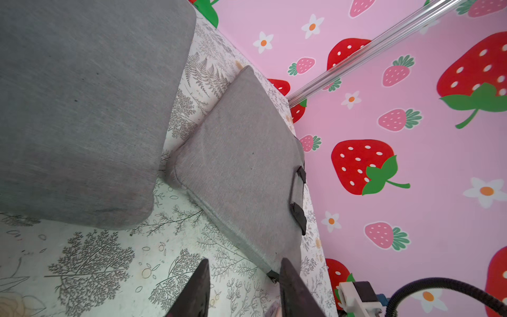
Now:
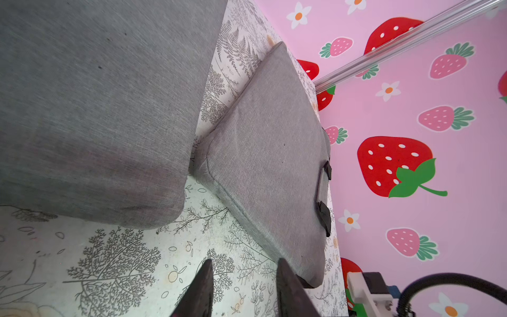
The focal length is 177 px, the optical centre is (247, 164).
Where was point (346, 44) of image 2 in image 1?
[310, 63]
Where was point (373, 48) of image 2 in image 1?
[334, 64]
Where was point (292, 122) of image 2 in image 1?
[260, 134]
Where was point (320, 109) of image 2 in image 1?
[295, 121]
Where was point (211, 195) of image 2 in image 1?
[183, 201]
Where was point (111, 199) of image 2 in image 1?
[86, 203]
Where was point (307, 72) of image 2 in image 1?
[279, 89]
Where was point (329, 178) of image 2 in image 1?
[303, 182]
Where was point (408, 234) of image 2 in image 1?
[383, 227]
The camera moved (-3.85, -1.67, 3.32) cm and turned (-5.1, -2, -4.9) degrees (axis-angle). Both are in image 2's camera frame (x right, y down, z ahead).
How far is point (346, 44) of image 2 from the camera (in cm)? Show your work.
Same point in image 1: (310, 63)
Lens distortion: small, but non-square pixels can throw off triangulation
Depth by eye ≈ 56.8 cm
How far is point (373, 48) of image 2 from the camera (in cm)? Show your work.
Same point in image 1: (334, 64)
Lens distortion: small, but non-square pixels can throw off triangulation
Depth by eye ≈ 58.3 cm
